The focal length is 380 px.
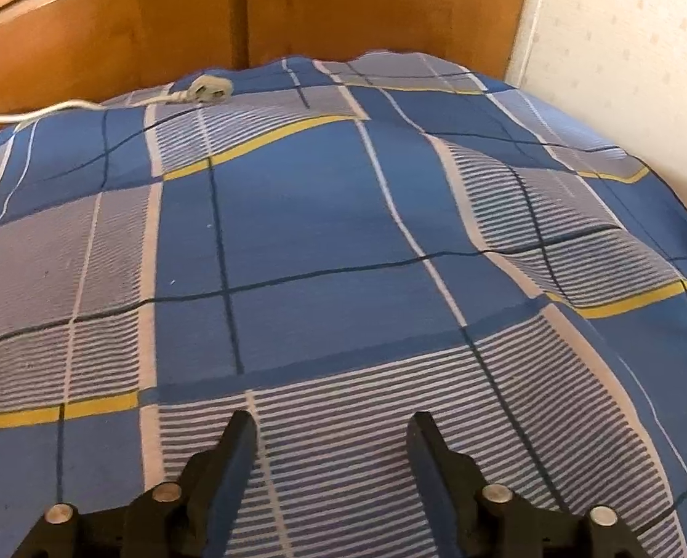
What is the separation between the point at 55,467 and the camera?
9.5 centimetres

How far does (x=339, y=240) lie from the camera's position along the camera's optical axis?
18.7 centimetres

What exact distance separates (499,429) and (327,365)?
70mm

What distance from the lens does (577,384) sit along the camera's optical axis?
0.402 feet

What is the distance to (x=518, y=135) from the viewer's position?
0.312 metres

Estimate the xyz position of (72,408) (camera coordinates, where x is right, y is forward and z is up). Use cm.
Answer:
(-10.5, 11.2, -4.7)

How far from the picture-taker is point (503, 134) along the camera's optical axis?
307 mm

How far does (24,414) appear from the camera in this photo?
0.106 metres

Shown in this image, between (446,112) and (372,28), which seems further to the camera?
(372,28)

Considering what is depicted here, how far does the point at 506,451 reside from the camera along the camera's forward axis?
0.388 feet

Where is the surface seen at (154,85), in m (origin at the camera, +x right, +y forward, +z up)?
(-0.211, 0.355, 0.229)

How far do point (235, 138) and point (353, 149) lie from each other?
0.245 feet

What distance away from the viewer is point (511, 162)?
27.3 centimetres

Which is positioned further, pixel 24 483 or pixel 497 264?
pixel 497 264

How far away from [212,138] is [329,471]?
0.206 metres

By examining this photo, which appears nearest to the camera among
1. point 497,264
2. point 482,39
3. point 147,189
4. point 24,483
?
point 24,483

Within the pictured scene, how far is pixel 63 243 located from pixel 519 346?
0.241 meters

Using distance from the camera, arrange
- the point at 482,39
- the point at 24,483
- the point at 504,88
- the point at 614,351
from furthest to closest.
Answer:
the point at 482,39
the point at 504,88
the point at 614,351
the point at 24,483

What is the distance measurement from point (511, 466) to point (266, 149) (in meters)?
0.205

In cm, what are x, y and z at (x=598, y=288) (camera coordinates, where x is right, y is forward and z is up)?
(14.3, 17.8, -0.2)

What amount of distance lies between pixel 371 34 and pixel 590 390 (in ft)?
1.463

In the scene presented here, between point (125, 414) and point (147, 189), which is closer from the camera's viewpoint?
point (125, 414)

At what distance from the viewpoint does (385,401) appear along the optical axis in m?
0.130
